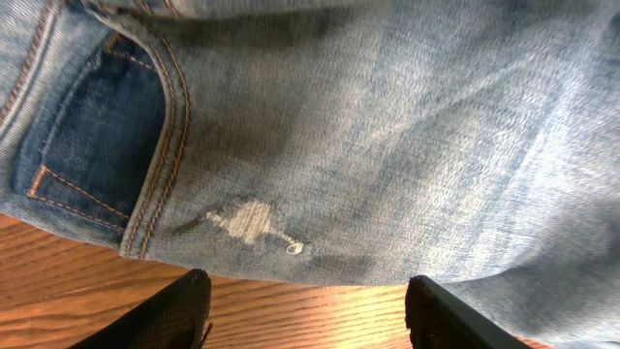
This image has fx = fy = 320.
Up/down to aim the gripper at the jeans located at [324, 142] (camera frame): Up.
end effector to the jeans located at [324, 142] axial: 6.7 centimeters.
end effector lateral offset to the jeans located at [324, 142]: 0.7 centimeters right.
